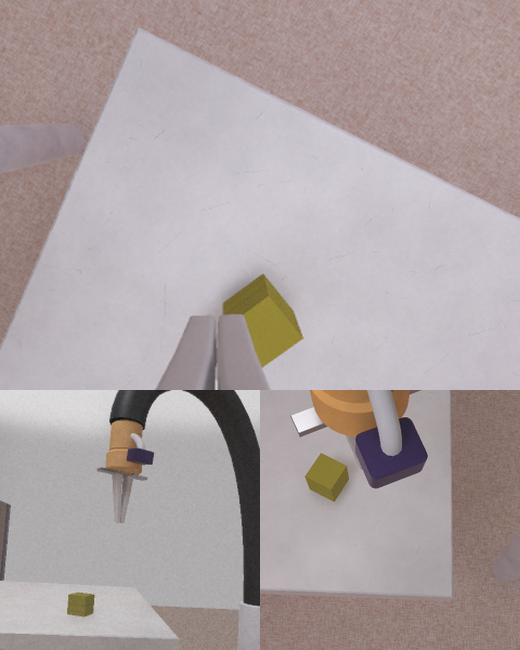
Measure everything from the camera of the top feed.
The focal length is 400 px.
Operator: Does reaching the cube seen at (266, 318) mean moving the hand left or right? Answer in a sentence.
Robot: Compared with the jaws, the cube seen at (266, 318) is off to the right.
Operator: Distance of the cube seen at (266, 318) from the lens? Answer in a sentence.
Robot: From the look of it, the cube seen at (266, 318) is 27.6 centimetres from the camera.
